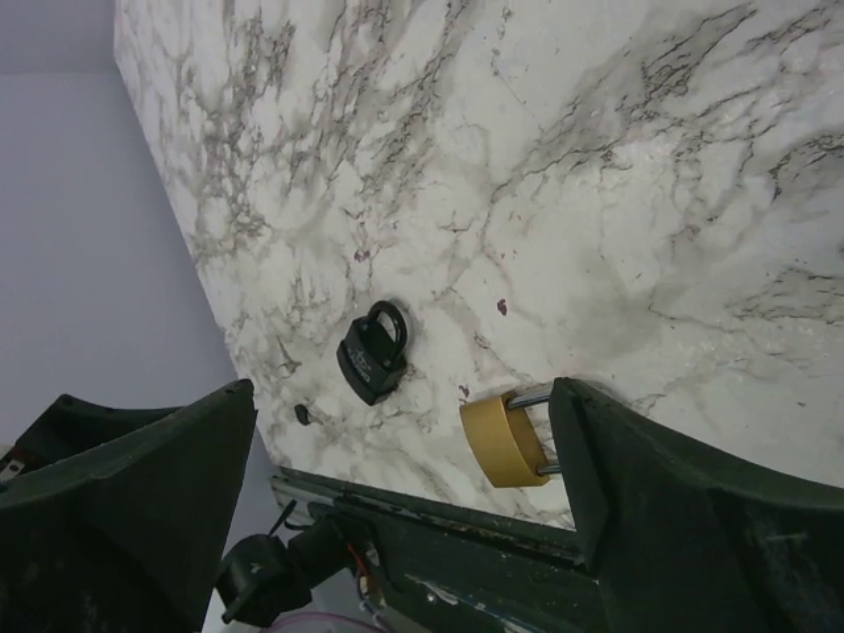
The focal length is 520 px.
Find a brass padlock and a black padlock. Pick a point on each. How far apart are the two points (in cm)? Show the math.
Brass padlock: pixel (503, 438), depth: about 30.0 cm
Black padlock: pixel (371, 356), depth: about 38.3 cm
Offset across the image: about 9.5 cm
Depth offset = 38.3 - 30.0 = 8.3 cm
Distance = sqrt(offset across the image^2 + depth offset^2) = sqrt(9.5^2 + 8.3^2) = 12.6 cm
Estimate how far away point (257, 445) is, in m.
0.886
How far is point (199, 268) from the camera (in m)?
0.805
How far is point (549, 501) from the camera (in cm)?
31.2
